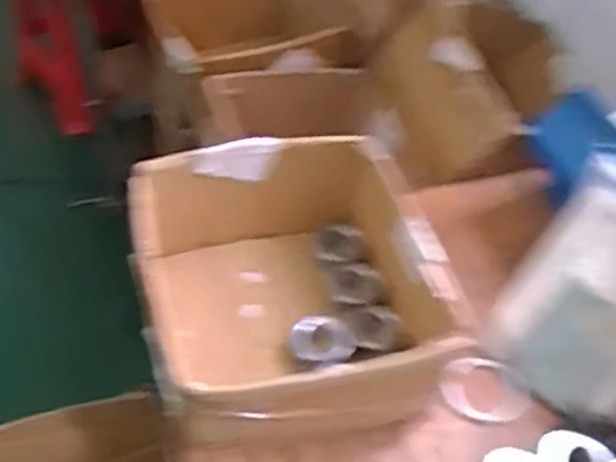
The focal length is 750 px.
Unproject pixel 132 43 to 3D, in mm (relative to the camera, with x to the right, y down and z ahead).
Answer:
(-472, -506, 1972)

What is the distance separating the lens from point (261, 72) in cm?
134.6

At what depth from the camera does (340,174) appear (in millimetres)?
1006

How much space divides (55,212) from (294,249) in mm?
1133

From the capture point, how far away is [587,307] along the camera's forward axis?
3.122 feet

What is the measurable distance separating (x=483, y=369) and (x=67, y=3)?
1576 millimetres

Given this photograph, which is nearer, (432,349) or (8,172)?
(432,349)

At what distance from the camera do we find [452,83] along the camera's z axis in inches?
49.23

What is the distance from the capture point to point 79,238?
1.993 meters

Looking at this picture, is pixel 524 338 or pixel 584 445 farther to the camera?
pixel 524 338

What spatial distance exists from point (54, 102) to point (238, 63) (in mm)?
1206

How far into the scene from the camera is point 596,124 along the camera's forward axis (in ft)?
3.554

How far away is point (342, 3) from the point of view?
1470 millimetres

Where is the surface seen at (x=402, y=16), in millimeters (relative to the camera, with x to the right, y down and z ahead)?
(164, -380, 1361)

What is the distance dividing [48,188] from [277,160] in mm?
1185

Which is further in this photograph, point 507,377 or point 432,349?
point 507,377

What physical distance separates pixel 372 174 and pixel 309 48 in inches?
18.00

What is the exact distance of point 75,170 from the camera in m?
1.907

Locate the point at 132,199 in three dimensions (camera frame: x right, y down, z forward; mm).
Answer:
(-207, -37, 864)

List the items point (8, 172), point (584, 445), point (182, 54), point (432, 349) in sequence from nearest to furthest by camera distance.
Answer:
point (432, 349) < point (584, 445) < point (182, 54) < point (8, 172)

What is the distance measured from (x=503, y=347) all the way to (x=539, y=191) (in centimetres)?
27.2

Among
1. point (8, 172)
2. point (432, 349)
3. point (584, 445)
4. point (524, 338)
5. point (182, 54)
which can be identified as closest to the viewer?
point (432, 349)

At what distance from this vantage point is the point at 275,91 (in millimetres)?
1331
